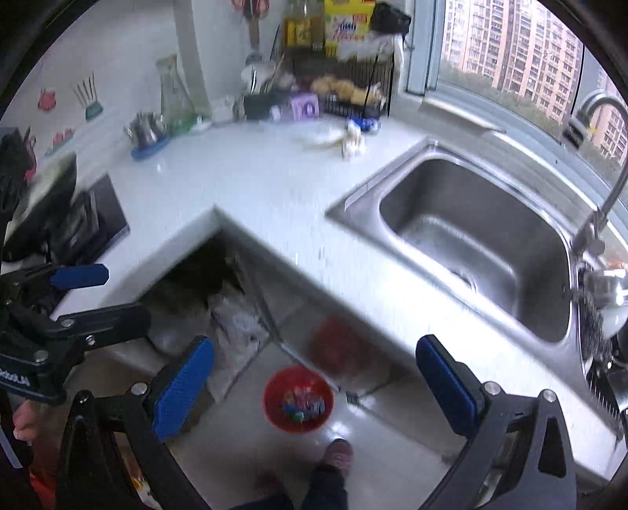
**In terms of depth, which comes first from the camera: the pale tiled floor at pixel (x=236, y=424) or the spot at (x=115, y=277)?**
spot at (x=115, y=277)

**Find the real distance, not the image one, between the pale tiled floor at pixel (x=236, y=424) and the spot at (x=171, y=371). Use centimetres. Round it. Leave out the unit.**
94

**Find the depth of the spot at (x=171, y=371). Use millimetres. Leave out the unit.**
74

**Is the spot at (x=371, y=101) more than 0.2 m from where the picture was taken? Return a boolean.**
True

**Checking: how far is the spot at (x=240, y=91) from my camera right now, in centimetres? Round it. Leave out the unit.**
54

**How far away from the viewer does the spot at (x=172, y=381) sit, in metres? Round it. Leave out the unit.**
0.07

